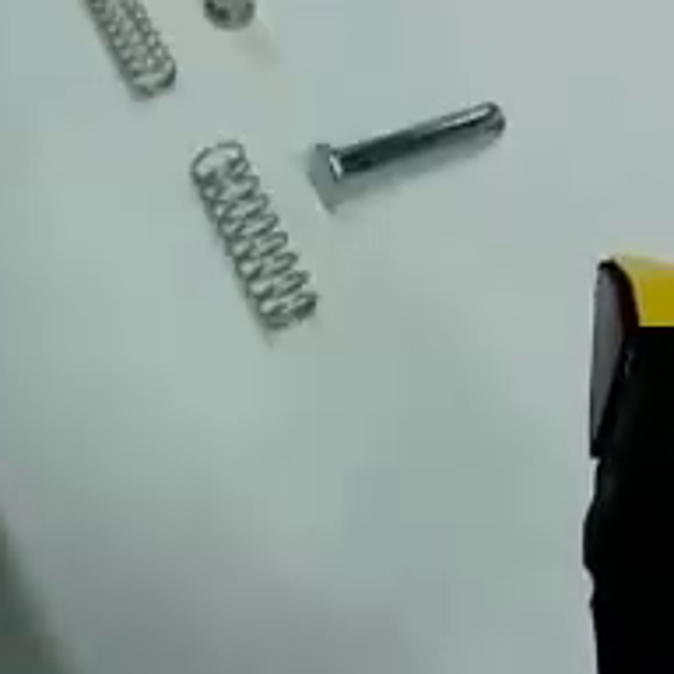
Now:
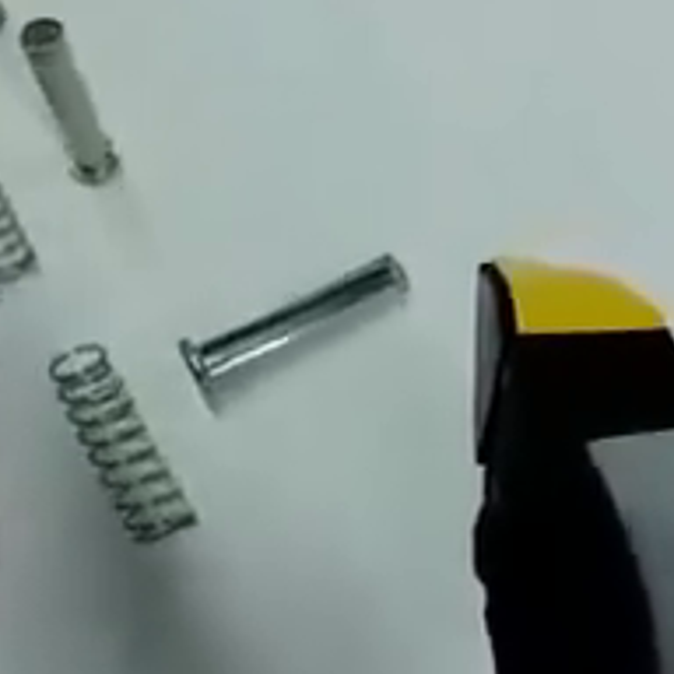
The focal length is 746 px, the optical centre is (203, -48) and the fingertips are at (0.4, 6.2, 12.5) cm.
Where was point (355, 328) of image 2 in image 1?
[463, 159]
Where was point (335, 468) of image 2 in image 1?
[444, 272]
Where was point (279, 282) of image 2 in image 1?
[395, 113]
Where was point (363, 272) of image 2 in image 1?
[471, 115]
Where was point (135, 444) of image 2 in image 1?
[268, 235]
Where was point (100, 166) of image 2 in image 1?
[235, 12]
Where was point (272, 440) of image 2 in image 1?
[388, 244]
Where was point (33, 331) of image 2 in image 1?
[174, 135]
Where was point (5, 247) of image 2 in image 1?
[153, 64]
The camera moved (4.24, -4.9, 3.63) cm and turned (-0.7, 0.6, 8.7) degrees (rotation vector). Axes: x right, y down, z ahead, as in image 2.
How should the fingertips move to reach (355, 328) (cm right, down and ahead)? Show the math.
Match in image 1: (463, 159)
Lens distortion: too large to triangulate
Depth: about 16.9 cm
Right of the camera: about 3.9 cm
Down from the camera: about 9.5 cm
From the fingertips = (right, down, depth) - fingertips = (3.9, 9.5, 16.9) - (0.4, 6.2, 12.5) = (3.5, 3.3, 4.4) cm
If I closed now, would that point be between the fingertips? no
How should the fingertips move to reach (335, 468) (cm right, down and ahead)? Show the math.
Match in image 1: (444, 272)
Lens distortion: too large to triangulate
Depth: about 14.2 cm
Right of the camera: about 3.1 cm
Down from the camera: about 12.1 cm
From the fingertips = (right, down, depth) - fingertips = (3.1, 12.1, 14.2) - (0.4, 6.2, 12.5) = (2.7, 5.9, 1.7) cm
If I closed now, would that point be between the fingertips? no
